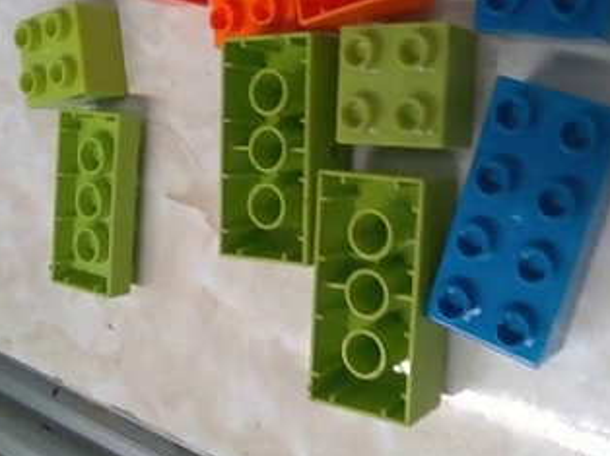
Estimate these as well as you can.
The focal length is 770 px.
gripper aperture needed for the blue lego @ (552, 150), in centimeters? Don't use digits.
Answer:
three centimetres
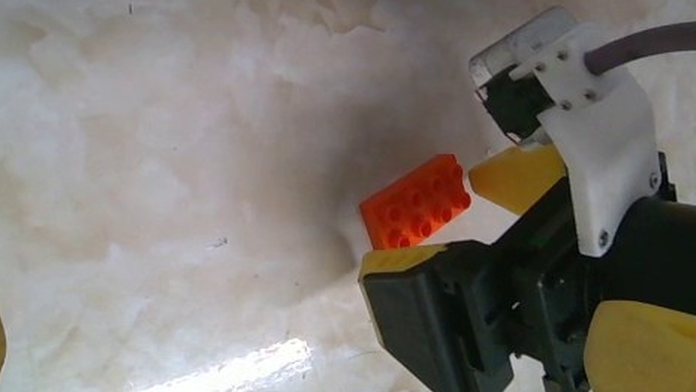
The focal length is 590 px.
gripper aperture needed for the orange curved brick @ (401, 214), in centimeters? Don't use digits.
Answer:
three centimetres
